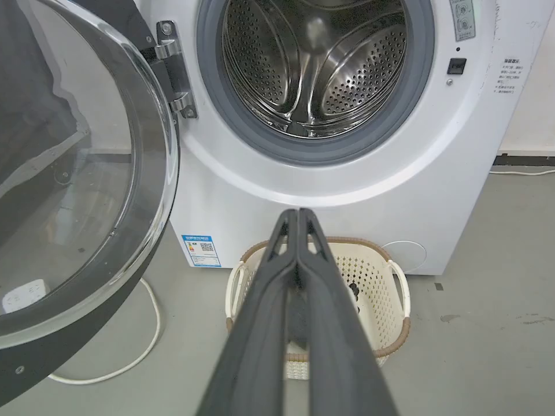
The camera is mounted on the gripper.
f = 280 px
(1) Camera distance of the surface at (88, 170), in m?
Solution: 0.358
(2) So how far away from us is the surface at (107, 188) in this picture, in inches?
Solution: 14.7
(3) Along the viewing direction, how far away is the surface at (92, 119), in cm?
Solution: 33.3
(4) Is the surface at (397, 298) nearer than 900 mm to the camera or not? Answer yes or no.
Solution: Yes.
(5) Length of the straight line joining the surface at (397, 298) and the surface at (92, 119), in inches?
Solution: 20.1
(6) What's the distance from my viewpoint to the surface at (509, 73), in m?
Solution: 0.341
